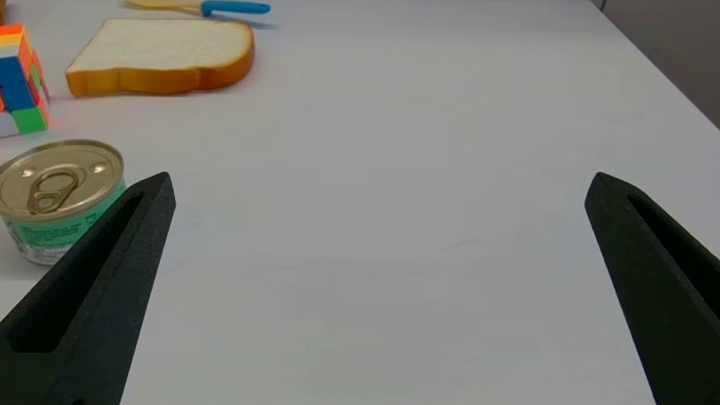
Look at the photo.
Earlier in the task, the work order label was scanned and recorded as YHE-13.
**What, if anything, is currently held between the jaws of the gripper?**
Nothing is held.

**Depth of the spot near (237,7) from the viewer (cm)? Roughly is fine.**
Its depth is about 57 centimetres.

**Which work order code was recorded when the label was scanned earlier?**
YHE-13

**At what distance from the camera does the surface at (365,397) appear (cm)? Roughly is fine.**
About 25 centimetres from the camera.

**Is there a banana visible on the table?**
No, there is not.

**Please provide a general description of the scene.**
A white tabletop is seen between two dark gripper fingers, with most of its surface clear. On the left are a small can with a pull tab, part of a multicoloured puzzle cube and a slice of bread. Behind the bread lies a partly visible utensil with a blue and yellow appearance.

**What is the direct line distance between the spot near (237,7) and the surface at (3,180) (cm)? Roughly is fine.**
About 35 centimetres, straight-line.

